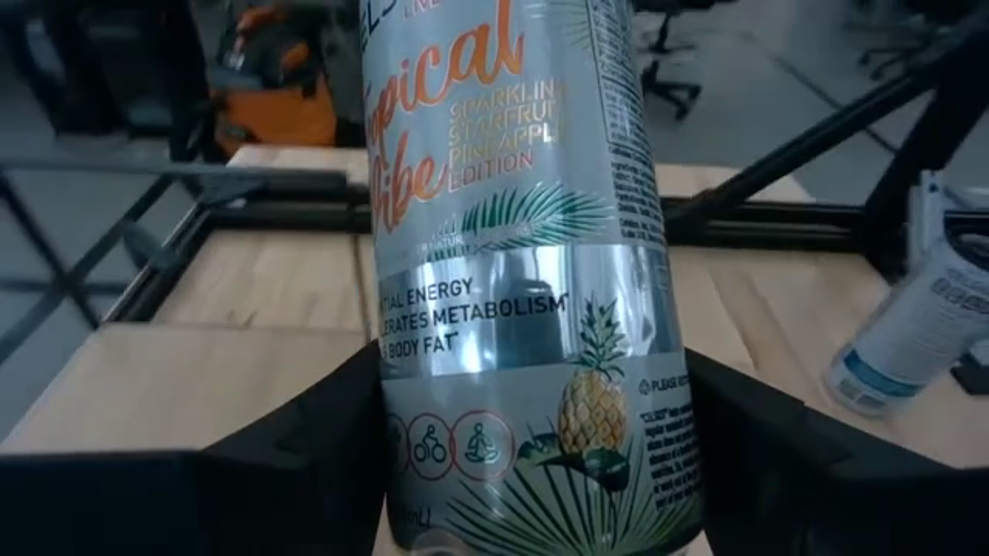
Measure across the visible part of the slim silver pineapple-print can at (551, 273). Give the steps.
True size ≈ 4.9 cm
Endpoints: (380, 284), (668, 267)
Apparent size = √((668 - 380)² + (284 - 267)²) = 289 px
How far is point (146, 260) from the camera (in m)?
0.444
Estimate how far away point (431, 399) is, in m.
0.075
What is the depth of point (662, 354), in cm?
7.7
